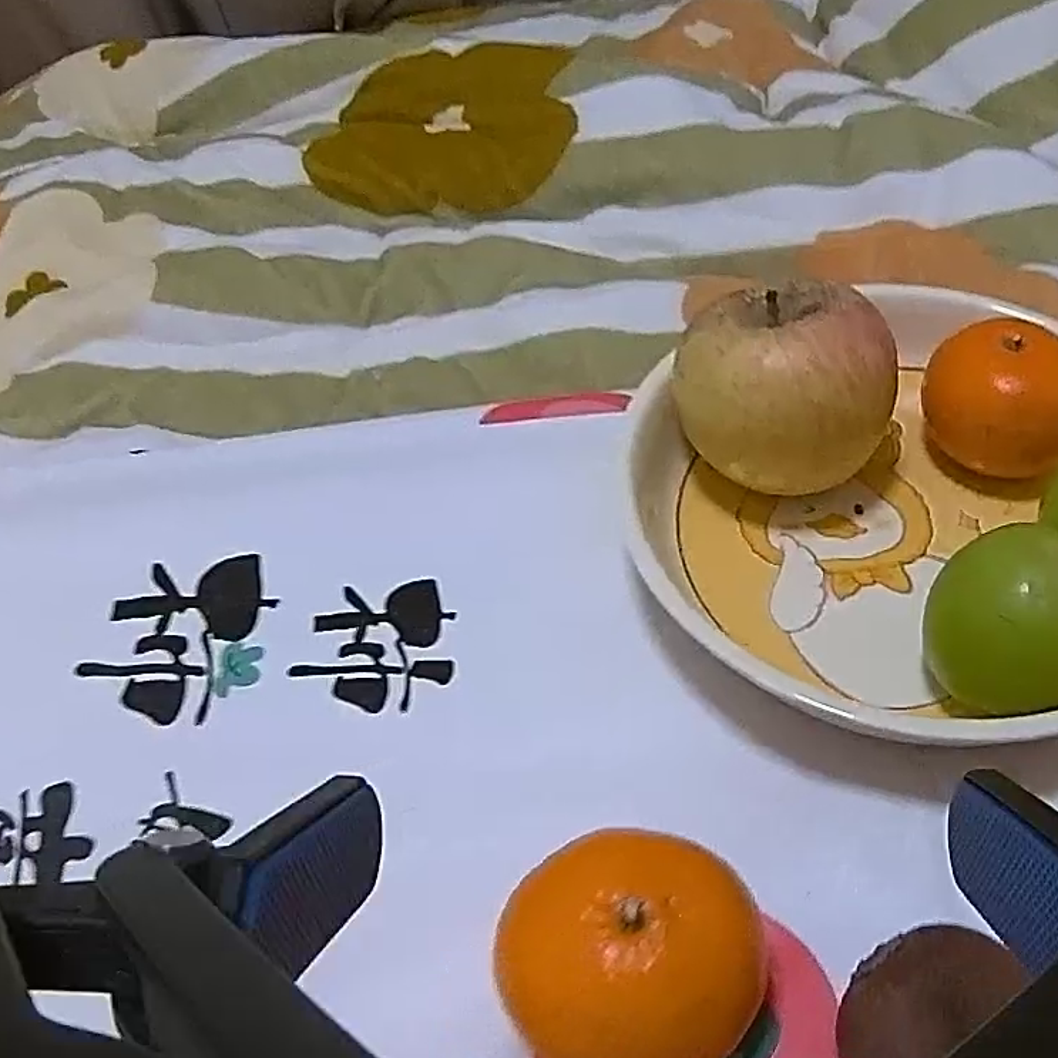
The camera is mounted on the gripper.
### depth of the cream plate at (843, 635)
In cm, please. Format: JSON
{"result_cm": 31.5}

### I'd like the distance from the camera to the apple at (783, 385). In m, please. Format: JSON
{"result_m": 0.310}

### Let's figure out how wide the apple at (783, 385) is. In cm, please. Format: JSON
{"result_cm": 7.1}

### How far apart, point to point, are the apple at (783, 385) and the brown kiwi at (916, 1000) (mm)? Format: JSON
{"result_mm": 177}

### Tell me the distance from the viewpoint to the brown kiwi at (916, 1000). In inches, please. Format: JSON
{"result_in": 8.3}

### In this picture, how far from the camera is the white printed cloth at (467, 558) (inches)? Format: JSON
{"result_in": 13.7}

